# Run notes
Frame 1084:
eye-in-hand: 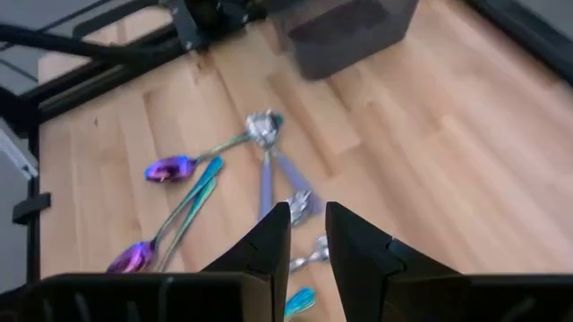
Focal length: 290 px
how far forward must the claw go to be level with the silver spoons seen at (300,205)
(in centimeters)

21.5

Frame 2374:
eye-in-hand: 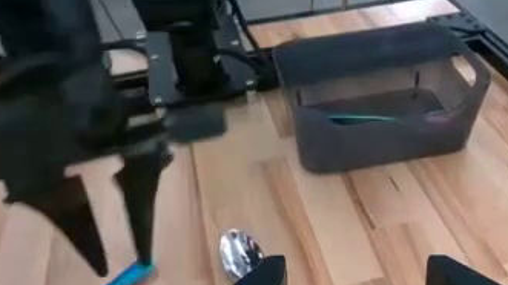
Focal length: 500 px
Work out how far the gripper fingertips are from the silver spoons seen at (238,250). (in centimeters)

30.9

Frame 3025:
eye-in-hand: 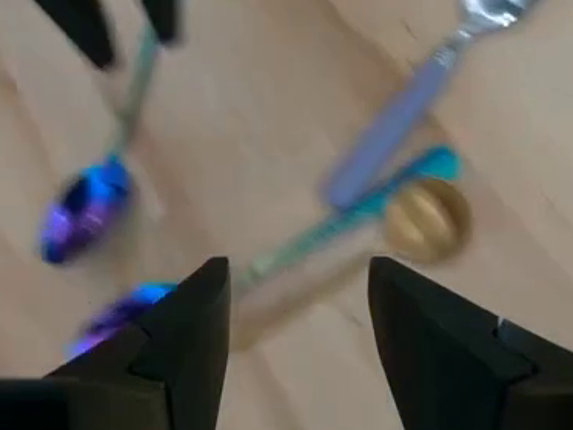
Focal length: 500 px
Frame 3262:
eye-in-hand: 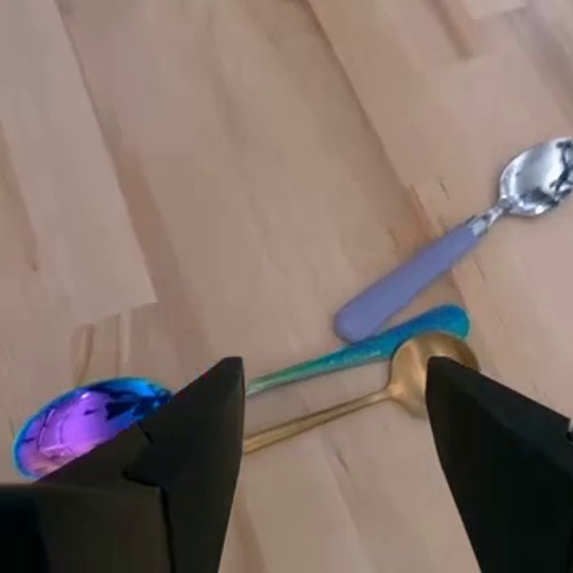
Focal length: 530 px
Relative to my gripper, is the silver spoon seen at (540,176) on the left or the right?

right

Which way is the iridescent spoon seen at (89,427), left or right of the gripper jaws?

left

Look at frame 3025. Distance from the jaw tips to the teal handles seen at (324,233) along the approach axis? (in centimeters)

12.6

